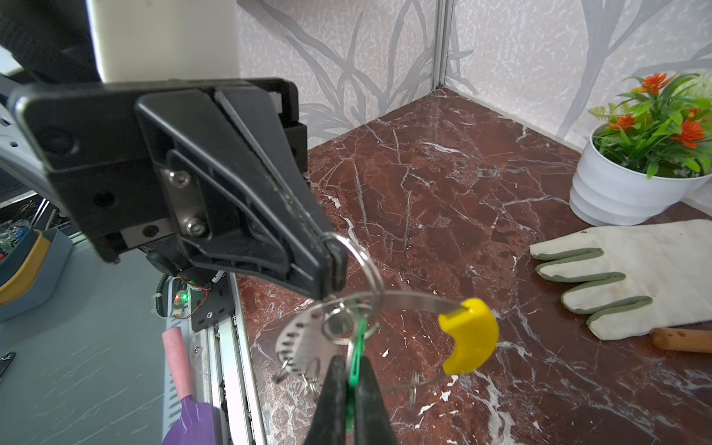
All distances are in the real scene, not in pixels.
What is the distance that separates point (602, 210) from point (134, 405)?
73.8cm

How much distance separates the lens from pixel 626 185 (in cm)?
32.6

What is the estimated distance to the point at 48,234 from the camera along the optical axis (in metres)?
0.567

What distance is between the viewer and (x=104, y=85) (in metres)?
0.087

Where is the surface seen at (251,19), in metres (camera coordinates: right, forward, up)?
(-0.202, 0.533, 0.408)

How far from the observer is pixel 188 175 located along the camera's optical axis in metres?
0.092

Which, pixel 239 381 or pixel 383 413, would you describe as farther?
pixel 239 381

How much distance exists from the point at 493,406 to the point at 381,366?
0.439ft

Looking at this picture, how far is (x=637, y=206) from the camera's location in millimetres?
342

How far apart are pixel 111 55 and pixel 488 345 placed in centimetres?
17.6

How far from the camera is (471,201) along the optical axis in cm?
47.7

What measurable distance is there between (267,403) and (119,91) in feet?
1.218

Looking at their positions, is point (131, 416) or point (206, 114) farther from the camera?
point (131, 416)

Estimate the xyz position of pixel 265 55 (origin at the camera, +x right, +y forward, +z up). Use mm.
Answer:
(-188, 583, 367)

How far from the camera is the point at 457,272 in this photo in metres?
0.398

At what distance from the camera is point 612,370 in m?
0.292

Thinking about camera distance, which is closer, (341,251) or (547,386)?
(341,251)

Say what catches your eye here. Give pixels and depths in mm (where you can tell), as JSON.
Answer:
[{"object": "curved yellow plastic sleeve", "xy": [468, 335]}, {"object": "silver split ring", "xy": [366, 270]}, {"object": "keys", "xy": [358, 347], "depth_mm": 85}, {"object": "keyring", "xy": [408, 299]}]
